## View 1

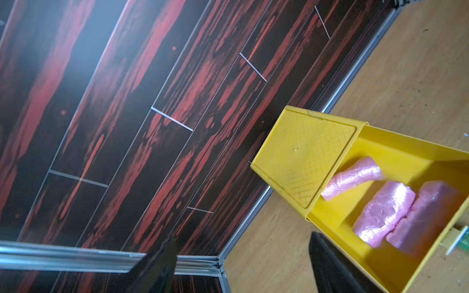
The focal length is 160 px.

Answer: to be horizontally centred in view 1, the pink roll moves left.
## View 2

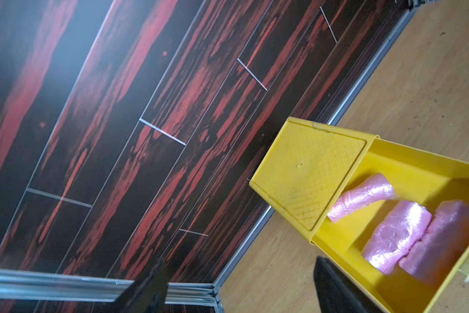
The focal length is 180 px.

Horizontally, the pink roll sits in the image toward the right.
